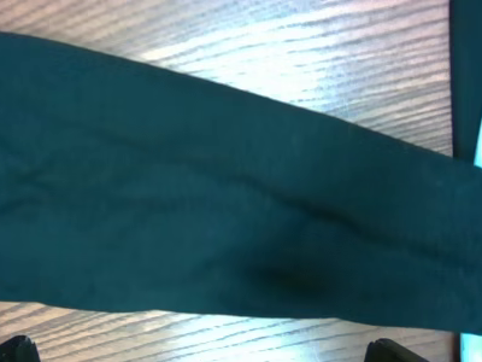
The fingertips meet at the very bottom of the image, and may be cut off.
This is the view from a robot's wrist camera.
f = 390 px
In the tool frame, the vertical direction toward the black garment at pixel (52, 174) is down.
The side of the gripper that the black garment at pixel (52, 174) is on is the left.
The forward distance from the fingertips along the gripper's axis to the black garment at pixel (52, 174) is 22.7 centimetres.
